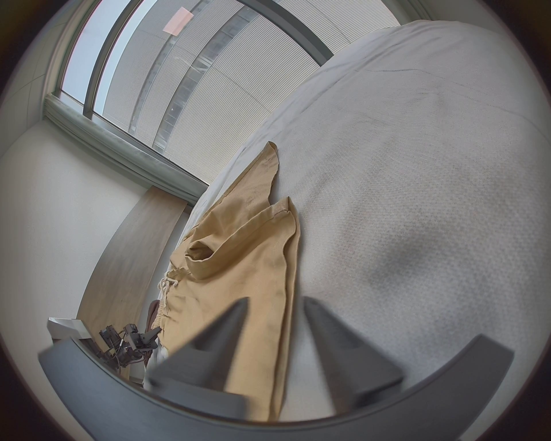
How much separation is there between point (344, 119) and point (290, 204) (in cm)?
13.9

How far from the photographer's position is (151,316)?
41.2cm

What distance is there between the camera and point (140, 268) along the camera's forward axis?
2.492ft

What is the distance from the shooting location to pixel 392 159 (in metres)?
0.082

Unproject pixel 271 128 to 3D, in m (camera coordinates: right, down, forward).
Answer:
(-0.010, -0.315, 0.458)

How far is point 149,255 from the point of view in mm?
846

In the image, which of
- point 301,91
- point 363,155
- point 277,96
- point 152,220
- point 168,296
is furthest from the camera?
point 152,220

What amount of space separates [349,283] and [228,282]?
0.103 meters

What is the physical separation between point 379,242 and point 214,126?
1269mm

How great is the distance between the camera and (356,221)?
0.284 feet

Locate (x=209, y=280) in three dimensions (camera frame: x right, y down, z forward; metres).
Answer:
(-0.075, 0.068, 0.157)

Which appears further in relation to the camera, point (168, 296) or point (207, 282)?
point (168, 296)

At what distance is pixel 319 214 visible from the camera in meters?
0.115

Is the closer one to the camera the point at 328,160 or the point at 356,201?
the point at 356,201

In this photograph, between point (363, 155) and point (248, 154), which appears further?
point (248, 154)

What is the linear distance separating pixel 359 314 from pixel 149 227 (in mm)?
1348

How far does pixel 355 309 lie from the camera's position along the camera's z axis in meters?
0.063

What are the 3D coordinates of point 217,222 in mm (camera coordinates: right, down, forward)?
(-86, 2, 213)

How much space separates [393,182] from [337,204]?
42mm

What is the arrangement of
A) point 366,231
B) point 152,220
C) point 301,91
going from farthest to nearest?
point 152,220 → point 301,91 → point 366,231

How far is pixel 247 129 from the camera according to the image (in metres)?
1.001

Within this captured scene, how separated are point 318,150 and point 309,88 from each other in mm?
452

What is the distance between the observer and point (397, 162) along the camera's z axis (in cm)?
7.8
